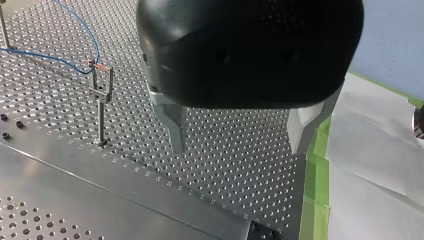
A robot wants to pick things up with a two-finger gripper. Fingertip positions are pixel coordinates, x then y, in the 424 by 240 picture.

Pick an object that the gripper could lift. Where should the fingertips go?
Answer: [[81, 70], [117, 88]]

